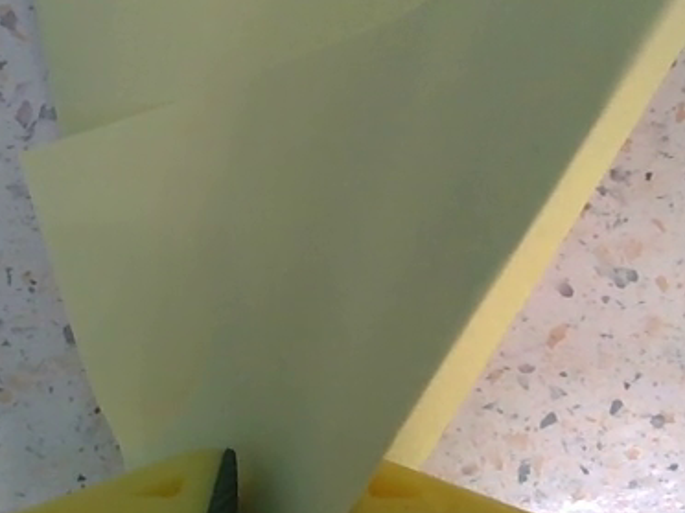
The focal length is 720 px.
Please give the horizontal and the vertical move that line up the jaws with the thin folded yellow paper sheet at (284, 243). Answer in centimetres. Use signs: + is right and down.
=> [+0.1, -2.4]
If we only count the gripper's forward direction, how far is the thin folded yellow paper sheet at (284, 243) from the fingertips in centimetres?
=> 2.2
